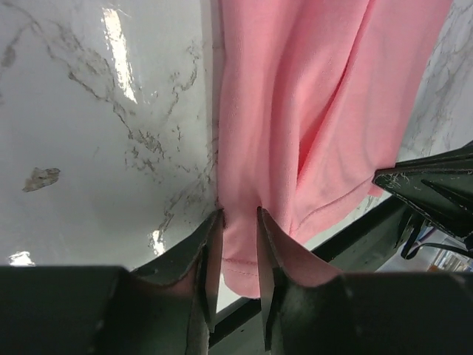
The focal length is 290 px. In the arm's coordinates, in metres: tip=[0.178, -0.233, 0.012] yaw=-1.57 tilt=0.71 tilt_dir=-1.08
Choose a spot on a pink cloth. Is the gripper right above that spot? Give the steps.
Pink cloth: at (322, 74)
Where the gripper would land: (237, 214)
Gap right in the picture ≈ 0.049 m
Gap up in the picture ≈ 0.064 m
Picture right, in the arm's axes = (cos(yaw), sin(yaw)) = (cos(-1.57), sin(-1.57)) = (0.001, -1.000)
Picture up, in the arm's axes = (-sin(yaw), cos(yaw)) = (1.000, 0.001)
Move = gap right · picture right + gap up · picture up = 0.049 · (0.001, -1.000) + 0.064 · (1.000, 0.001) = (0.064, -0.049) m
Target = tip + move = (0.178, -0.233) + (0.064, -0.049) = (0.242, -0.282) m
Distance to move = √(0.064² + (-0.049)²) = 0.081 m
Lined up (within 0.02 m)? 0.081 ≥ 0.02, so no
